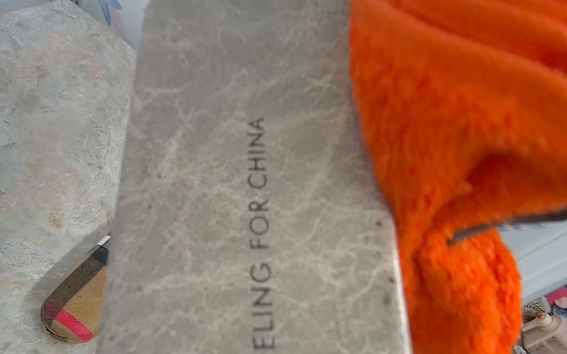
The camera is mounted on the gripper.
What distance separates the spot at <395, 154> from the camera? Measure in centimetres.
Roughly 8.4 centimetres.
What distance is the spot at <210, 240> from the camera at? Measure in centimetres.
Approximately 7.7 centimetres.
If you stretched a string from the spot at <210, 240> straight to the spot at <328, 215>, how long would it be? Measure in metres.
The distance is about 0.025 metres.
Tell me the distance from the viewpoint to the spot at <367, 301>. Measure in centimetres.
About 7.4 centimetres from the camera.
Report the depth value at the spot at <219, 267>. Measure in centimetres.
Approximately 7.4 centimetres.
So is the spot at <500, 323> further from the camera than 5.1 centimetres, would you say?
Yes
